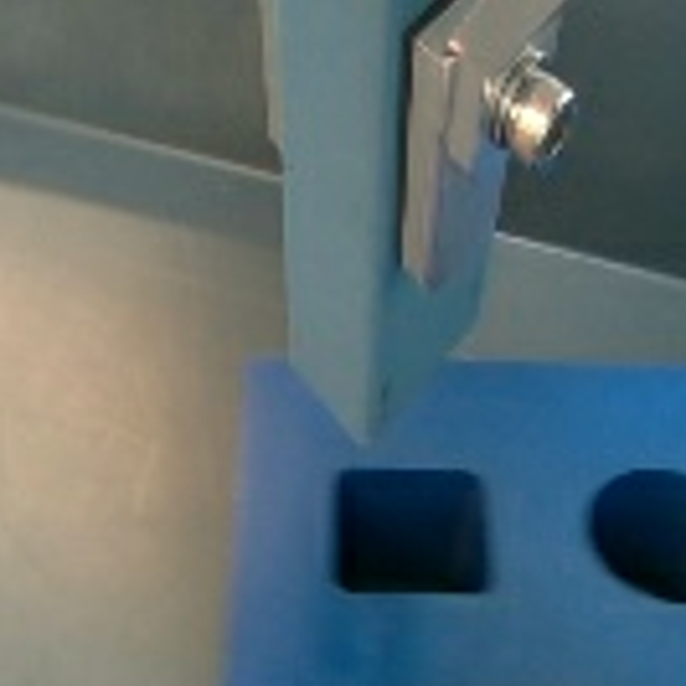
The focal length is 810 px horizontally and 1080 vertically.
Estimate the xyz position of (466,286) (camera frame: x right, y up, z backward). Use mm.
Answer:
(26, 9, -172)

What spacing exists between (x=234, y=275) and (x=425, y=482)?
0.129m

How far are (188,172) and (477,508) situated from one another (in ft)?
0.627

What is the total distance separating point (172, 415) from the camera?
0.297 metres

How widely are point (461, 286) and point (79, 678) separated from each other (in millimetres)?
159

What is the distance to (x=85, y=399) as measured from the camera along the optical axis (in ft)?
0.981

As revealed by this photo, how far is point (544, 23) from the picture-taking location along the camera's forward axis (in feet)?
0.360

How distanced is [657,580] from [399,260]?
0.162 m

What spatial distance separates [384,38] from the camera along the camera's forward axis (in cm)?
11.9

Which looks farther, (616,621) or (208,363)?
(208,363)

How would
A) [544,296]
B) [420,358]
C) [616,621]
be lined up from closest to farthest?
[420,358] → [616,621] → [544,296]

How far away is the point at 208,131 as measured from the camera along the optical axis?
0.359 m

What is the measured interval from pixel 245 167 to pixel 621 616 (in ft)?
0.728

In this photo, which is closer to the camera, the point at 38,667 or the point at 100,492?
the point at 38,667

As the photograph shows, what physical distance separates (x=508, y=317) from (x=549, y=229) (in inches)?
1.54

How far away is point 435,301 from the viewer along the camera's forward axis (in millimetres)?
165

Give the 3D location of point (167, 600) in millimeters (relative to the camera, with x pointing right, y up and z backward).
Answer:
(-57, -63, -262)

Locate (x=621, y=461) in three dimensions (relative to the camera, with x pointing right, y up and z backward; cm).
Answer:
(8.1, -2.6, -23.4)

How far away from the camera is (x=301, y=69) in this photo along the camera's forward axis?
0.133 meters

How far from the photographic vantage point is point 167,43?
34.2 cm

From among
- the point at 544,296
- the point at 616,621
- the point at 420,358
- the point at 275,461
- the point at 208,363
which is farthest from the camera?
the point at 544,296

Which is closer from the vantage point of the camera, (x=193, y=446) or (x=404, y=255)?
(x=404, y=255)

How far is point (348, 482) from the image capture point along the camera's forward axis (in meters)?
0.234
